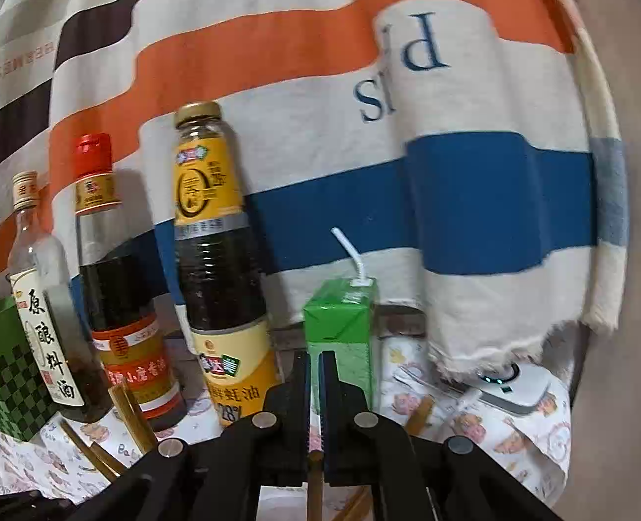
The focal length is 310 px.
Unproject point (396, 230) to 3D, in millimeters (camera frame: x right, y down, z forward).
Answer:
(56, -22, 217)

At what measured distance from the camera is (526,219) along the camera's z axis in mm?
118

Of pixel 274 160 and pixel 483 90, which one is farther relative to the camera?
pixel 274 160

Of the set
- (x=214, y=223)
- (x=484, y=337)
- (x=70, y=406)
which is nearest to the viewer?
(x=484, y=337)

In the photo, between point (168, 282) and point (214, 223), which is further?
point (168, 282)

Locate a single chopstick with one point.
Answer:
(314, 502)

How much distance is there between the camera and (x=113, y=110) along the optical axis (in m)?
0.206

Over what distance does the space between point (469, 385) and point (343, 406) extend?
0.581 feet

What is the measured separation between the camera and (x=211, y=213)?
16.8 cm

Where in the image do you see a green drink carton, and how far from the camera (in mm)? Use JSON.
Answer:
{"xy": [343, 339], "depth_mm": 177}

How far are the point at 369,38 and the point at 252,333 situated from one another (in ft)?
0.735

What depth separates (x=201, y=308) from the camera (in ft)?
0.579

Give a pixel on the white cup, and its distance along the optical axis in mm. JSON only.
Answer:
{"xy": [277, 517], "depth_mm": 181}

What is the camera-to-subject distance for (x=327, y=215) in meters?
0.220

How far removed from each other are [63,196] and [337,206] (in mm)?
241

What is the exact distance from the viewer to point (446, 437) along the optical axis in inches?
7.15

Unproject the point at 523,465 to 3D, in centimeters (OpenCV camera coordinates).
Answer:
(20.1, 19.4, 19.4)

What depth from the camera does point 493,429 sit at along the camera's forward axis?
6.95 inches

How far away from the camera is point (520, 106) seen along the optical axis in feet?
0.406

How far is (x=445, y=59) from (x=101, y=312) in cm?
27.3
